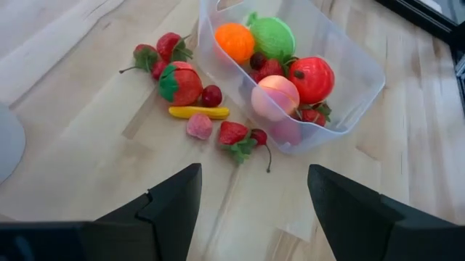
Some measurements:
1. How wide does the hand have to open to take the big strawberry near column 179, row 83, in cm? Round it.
4 cm
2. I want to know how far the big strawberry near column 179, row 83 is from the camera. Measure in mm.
230 mm
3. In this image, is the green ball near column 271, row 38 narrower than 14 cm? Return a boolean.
True
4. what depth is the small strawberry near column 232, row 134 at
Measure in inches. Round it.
9 in
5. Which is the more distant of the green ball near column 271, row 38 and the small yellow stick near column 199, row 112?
The green ball
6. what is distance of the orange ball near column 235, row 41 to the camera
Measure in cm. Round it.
28 cm
